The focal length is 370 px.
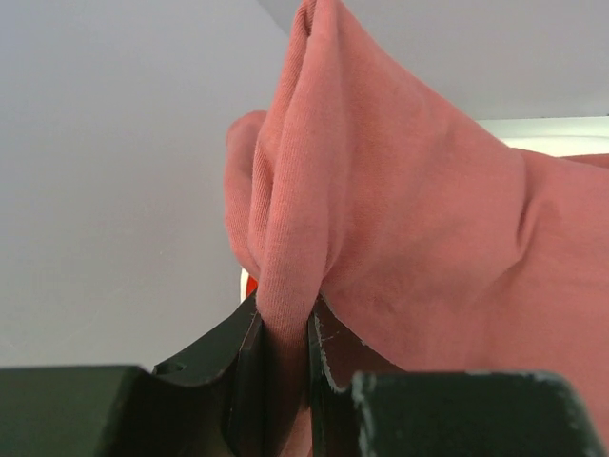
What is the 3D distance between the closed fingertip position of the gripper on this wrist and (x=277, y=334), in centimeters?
4.5

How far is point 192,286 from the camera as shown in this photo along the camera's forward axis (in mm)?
296

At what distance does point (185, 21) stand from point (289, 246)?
23.3cm

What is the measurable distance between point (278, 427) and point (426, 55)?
11.34 inches

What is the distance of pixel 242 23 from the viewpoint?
0.963 ft

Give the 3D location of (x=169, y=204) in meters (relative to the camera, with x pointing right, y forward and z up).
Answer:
(-0.104, 0.272, 0.020)

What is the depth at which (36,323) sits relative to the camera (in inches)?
8.66

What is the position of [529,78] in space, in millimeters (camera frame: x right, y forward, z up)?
(163, 273, 114)

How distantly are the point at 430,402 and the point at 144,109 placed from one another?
0.267 metres

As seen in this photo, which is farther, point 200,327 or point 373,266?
point 200,327

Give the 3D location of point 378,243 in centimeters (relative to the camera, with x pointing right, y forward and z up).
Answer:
(2.6, 14.5, -0.5)

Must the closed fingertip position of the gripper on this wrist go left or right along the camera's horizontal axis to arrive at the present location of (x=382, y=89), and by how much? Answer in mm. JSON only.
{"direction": "right", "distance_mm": 34}

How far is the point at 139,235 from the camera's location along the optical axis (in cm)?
25.8

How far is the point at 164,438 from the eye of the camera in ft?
0.138

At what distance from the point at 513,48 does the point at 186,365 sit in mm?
287

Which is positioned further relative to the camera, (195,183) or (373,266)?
(195,183)

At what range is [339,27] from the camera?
0.121 metres

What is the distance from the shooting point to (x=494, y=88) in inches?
11.67

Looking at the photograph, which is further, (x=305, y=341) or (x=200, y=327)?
(x=200, y=327)

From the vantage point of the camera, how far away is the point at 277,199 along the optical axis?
106mm

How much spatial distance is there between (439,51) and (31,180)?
0.288 m

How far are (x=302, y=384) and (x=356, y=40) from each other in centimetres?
11.0

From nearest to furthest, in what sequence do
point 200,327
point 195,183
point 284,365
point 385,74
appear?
1. point 284,365
2. point 385,74
3. point 195,183
4. point 200,327

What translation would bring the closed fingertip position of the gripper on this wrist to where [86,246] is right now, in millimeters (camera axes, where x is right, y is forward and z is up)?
(-135, 86, 15)

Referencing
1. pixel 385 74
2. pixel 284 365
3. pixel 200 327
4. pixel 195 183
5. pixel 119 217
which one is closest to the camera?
pixel 284 365

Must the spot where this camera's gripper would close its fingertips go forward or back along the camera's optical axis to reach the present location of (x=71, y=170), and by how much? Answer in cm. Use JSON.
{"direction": "forward", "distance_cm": 7.4}

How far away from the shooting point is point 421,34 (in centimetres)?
27.2
